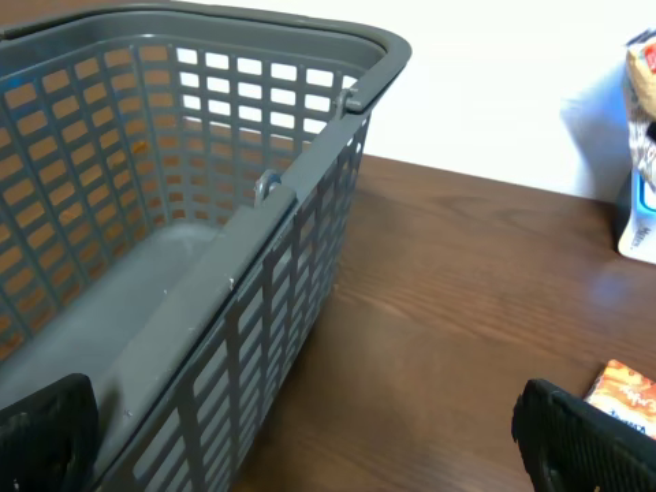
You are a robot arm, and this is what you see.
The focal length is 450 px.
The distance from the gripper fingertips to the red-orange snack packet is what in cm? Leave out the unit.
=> 41.9
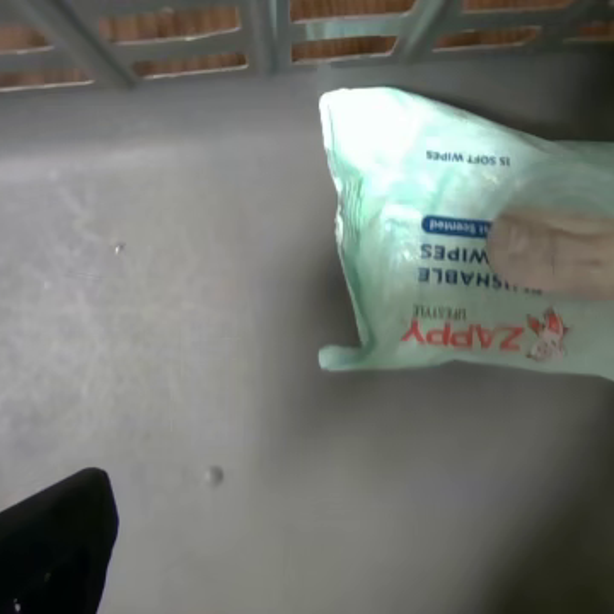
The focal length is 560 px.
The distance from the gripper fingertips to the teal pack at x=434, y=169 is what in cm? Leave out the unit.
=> 8.7
